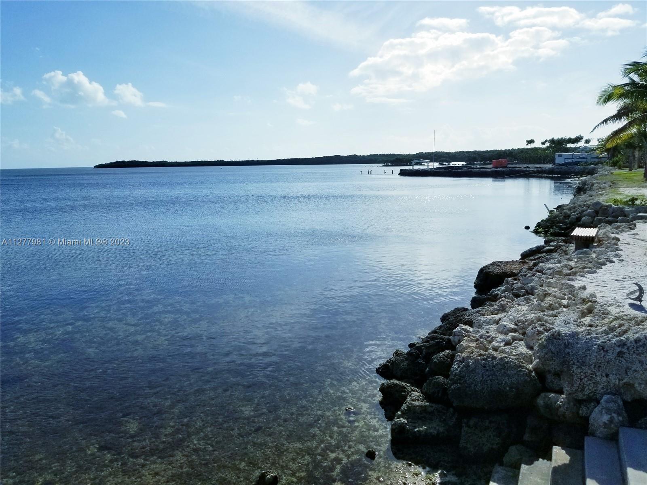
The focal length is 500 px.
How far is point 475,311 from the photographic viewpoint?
1020 centimetres

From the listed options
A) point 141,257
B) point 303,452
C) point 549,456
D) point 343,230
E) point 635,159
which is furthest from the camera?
point 635,159

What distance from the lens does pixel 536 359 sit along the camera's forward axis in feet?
22.8

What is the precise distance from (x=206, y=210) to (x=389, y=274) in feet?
95.7

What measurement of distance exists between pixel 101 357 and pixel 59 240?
1873 centimetres

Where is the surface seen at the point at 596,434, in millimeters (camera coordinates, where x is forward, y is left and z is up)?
(5648, -3073, -2162)

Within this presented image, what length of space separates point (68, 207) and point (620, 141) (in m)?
46.1

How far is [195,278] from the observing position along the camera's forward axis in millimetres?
16672

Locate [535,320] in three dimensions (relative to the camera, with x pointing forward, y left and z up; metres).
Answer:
(8.23, -3.48, -1.28)

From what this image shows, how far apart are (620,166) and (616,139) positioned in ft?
148

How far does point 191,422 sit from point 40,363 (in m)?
4.27

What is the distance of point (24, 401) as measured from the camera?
8.60m

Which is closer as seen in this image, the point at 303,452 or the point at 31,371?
the point at 303,452

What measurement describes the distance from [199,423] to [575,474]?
17.2ft

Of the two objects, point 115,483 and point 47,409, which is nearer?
point 115,483

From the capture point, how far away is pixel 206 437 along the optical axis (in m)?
7.42

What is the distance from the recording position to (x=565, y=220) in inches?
934

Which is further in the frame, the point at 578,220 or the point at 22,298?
the point at 578,220

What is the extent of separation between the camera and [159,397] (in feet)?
28.2

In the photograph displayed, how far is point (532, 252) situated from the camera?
53.9 feet

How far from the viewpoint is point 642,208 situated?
17.9 m

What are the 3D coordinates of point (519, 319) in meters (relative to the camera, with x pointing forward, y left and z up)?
(8.55, -3.33, -1.31)

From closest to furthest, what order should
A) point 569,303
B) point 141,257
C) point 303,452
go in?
1. point 303,452
2. point 569,303
3. point 141,257
